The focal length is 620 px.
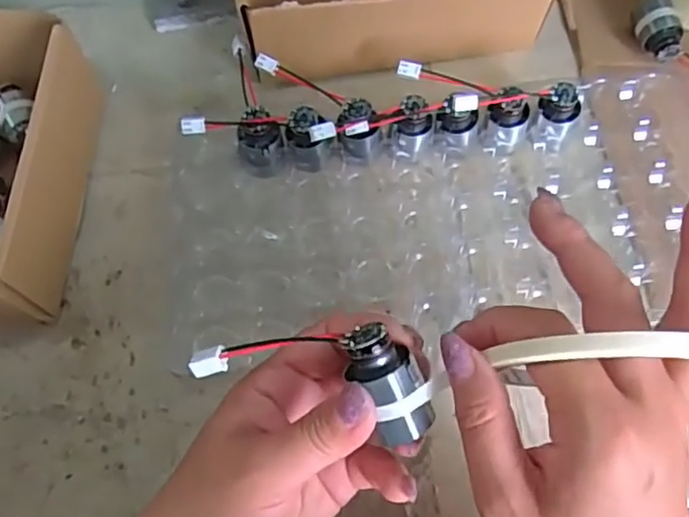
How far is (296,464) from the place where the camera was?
23.4 cm

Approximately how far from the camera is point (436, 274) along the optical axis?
384mm

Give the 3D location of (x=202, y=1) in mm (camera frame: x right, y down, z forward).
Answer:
(-108, -196, 480)

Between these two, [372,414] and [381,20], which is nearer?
[372,414]

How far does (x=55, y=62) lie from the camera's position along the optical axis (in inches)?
14.77

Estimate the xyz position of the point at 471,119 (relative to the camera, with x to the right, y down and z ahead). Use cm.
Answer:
(8.2, -9.0, 39.9)

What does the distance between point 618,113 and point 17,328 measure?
412 mm

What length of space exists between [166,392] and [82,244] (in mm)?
116

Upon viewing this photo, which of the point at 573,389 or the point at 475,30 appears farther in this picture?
the point at 475,30

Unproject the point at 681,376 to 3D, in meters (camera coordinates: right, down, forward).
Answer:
(0.118, 0.041, 0.214)

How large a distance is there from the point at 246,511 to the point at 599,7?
1.416 feet

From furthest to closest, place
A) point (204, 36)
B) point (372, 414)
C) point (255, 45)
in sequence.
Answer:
point (204, 36) > point (255, 45) > point (372, 414)

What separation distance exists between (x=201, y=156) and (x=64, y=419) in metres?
0.179

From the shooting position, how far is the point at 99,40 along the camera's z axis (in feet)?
1.532

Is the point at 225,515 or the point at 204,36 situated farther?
the point at 204,36

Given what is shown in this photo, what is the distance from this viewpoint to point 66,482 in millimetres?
345

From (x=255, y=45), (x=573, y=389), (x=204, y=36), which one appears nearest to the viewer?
(x=573, y=389)

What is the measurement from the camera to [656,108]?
1.373 feet

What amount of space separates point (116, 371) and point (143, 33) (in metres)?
0.257

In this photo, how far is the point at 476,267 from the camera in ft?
1.276

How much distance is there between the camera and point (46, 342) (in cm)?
37.9

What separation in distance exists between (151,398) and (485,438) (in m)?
0.218

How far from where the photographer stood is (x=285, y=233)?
1.314ft
